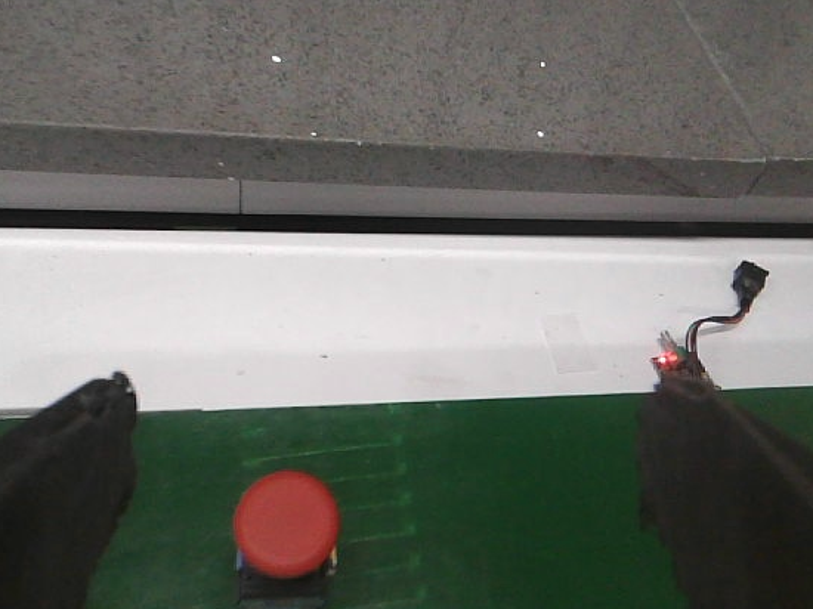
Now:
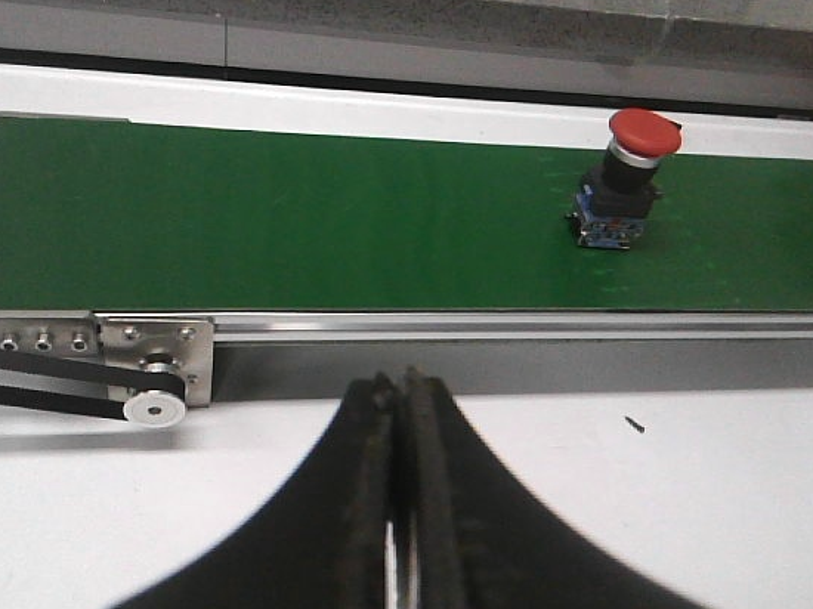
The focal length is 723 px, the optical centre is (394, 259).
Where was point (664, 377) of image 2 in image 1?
out of view
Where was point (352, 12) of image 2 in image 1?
[390, 169]
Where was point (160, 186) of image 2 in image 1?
[166, 530]
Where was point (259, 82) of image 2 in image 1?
[279, 227]
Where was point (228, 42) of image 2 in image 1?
[243, 195]
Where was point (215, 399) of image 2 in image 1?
out of view
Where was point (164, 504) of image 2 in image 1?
out of view
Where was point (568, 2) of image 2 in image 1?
[648, 147]
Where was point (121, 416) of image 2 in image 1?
out of view
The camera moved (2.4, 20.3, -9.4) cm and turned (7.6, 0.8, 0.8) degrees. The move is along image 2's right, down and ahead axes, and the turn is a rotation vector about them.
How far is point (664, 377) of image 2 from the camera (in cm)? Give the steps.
In image 1: out of view, so can't triangulate
Depth by eye ≈ 45.1 cm
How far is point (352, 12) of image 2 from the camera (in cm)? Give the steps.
In image 1: (390, 169)
Lens distortion: small
Without the rotation = (390, 169) rotated by (-7.6, -0.8, -0.8) degrees = (379, 265)
Shift in y = 265 - 12 = 253 px
Pixels from centre = 265 - 259 = 6 px
Depth = (focal length · move down - pixels from centre · move ahead) / shift = (723 · 20.3 - 6 · (-9.4)) / 253 = (14676.9 - (-56.4)) / 253 = 14733.3 / 253 = 58.2 cm
